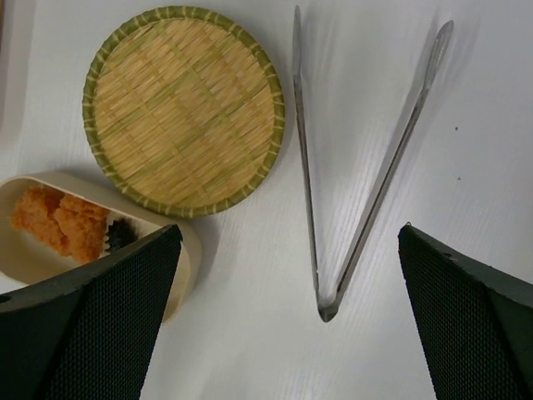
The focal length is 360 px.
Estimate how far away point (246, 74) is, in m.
0.306
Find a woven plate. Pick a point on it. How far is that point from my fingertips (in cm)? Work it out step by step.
Where the fingertips would meet: pixel (286, 230), depth ≈ 14.9 cm
Woven plate: pixel (183, 99), depth ≈ 32.0 cm
Forward = object depth − fingertip depth = 32.0 − 14.9 = 17.1 cm
Right of the fingertips ≈ -9.6 cm
Down from the fingertips ≈ -9.2 cm
Straight-line distance = √(forward² + right² + down²) = √(17.1² + (-9.6)² + (-9.2)²) = 21.7 cm
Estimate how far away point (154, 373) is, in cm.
38.1
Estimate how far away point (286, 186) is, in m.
0.335
